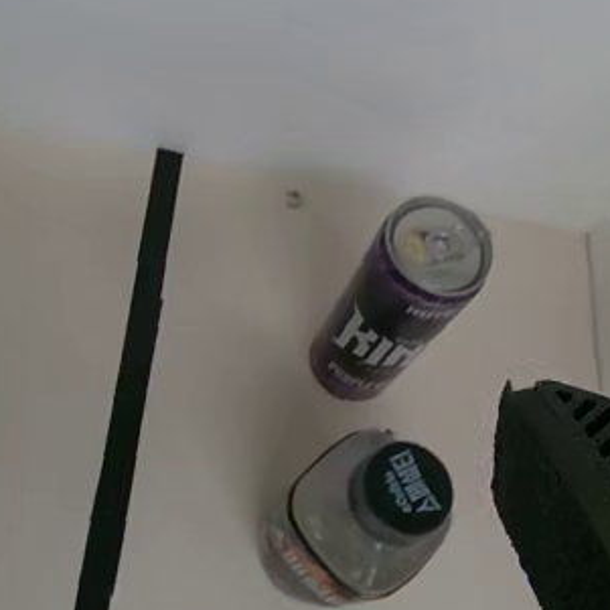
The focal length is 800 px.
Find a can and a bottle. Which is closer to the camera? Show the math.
Can: pixel (400, 302), depth ≈ 38.3 cm
Bottle: pixel (341, 529), depth ≈ 33.6 cm
Compare the depths: 33.6 < 38.3
Closer: bottle
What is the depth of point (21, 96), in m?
0.508
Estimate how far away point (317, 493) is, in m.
0.345
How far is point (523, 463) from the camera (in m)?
0.105
